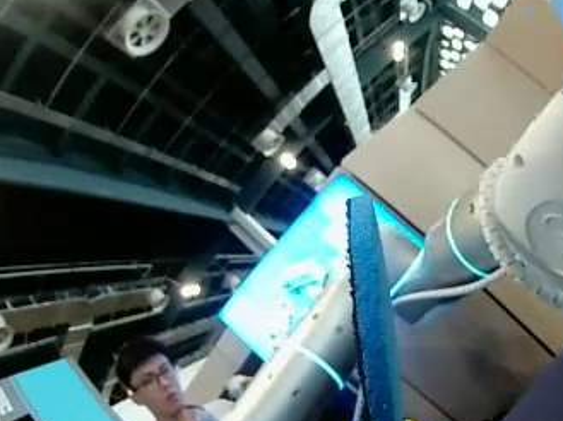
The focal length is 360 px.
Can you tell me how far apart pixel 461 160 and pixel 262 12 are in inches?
194.42

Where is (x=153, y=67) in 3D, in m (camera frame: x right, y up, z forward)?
(-2.240, 2.386, 5.396)

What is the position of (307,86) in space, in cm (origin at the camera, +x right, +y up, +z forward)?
(37.1, 247.0, 691.5)

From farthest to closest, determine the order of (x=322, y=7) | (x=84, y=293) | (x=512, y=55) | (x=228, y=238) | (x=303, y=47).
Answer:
(x=228, y=238) → (x=303, y=47) → (x=84, y=293) → (x=322, y=7) → (x=512, y=55)

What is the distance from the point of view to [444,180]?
6.405 feet

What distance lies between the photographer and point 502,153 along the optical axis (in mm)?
1952

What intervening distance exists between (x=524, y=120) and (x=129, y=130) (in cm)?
581.3

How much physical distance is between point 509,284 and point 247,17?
562.6 cm

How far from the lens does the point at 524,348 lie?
1.590 meters

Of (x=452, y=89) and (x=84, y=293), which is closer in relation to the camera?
(x=452, y=89)

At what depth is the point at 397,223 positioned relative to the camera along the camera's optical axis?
1806 millimetres

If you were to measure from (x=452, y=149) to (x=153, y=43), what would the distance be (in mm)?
4833

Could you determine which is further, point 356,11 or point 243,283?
point 356,11

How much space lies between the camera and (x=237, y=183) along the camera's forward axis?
8025mm

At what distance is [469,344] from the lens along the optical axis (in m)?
1.714

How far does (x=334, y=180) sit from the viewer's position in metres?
1.926

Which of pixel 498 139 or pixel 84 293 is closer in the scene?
pixel 498 139

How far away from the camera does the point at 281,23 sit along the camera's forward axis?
19.515 ft

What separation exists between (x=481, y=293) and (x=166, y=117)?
19.450ft

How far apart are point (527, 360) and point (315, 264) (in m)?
1.369

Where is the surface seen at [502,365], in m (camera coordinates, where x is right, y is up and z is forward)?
(1.244, -0.872, 1.637)

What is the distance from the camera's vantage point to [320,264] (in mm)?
1865

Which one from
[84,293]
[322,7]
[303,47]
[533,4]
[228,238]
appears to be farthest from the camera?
[228,238]
